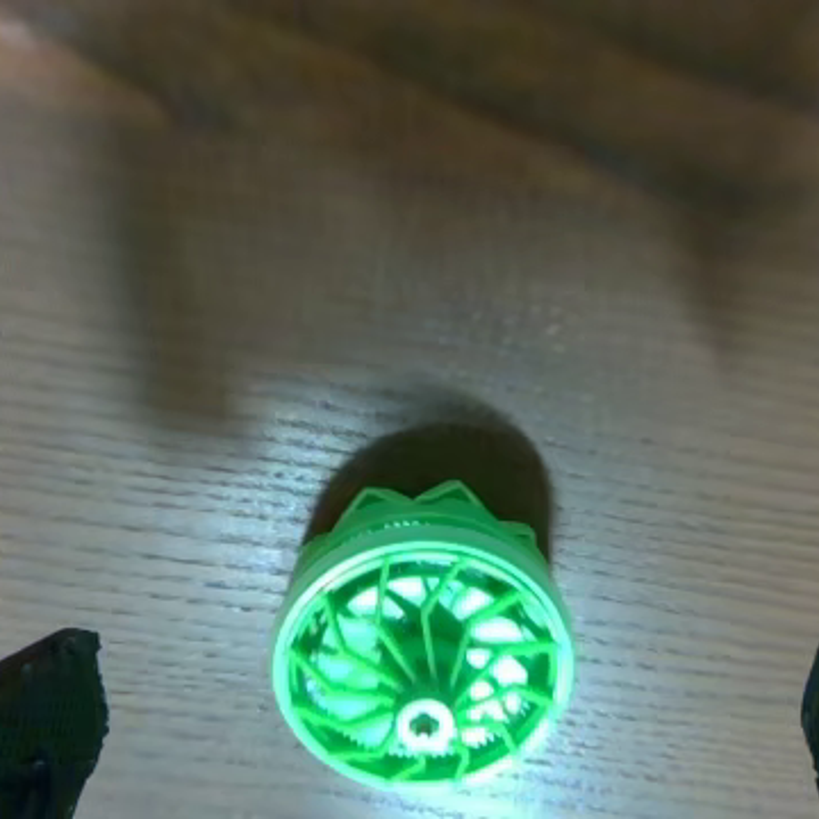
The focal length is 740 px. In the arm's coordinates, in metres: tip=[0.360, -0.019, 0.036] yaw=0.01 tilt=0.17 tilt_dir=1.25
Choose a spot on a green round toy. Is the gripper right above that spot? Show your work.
Green round toy: pixel (422, 644)
Going straight down, the gripper lands at: (430, 584)
Error right in the picture ~ -0.002 m
Error up in the picture ~ -0.010 m
Picture right, in the arm's axes = (cos(yaw), sin(yaw)) = (cos(0.01), sin(0.01)) = (1.000, 0.010)
Picture up, in the arm's axes = (-sin(yaw), cos(yaw)) = (-0.010, 1.000)
Move = error right * picture right + error up * picture up = -0.002 * (1.000, 0.010) + (-0.010) * (-0.010, 1.000) = (-0.002, -0.010) m
Target = tip + move = (0.360, -0.019) + (-0.002, -0.010) = (0.358, -0.029) m
Distance to move = sqrt((-0.002)**2 + (-0.010)**2) = 0.010 m
Lined up (within 0.02 m)? 0.010 < 0.02, so yes
